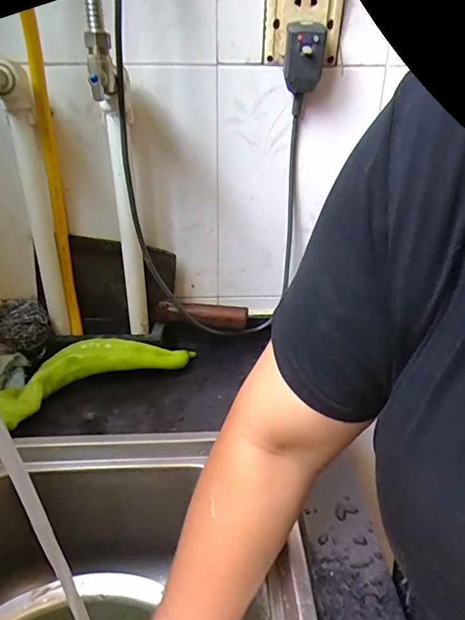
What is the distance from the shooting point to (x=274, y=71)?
0.541 meters

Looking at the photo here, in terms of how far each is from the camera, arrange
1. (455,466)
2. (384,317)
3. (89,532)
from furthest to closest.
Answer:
(89,532), (384,317), (455,466)

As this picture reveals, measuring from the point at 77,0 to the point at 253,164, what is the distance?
272 millimetres

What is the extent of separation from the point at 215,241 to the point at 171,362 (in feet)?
0.574

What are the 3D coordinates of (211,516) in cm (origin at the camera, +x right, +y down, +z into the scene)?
(-1.6, 15.6, 34.7)

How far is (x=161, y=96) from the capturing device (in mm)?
549

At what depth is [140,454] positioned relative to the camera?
0.497m

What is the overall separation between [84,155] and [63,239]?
111mm

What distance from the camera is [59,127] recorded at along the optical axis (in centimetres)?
53.9

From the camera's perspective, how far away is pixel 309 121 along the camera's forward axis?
56.2 cm

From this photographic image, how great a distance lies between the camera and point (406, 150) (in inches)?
8.90

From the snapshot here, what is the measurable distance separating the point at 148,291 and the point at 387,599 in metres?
0.433

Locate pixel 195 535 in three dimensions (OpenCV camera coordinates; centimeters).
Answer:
(-2.8, 17.2, 35.1)

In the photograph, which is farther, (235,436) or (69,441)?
(69,441)

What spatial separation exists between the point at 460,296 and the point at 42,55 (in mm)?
487

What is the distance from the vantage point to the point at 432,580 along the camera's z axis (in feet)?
0.671

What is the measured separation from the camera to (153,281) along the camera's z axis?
62.0 centimetres

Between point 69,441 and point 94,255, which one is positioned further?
point 94,255

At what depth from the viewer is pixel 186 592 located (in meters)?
0.339

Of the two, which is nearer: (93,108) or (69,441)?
(69,441)

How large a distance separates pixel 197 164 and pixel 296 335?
13.51 inches

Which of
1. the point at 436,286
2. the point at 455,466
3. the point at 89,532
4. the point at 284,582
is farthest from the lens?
the point at 89,532

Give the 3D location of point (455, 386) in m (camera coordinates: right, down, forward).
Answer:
(0.098, 0.033, 0.201)
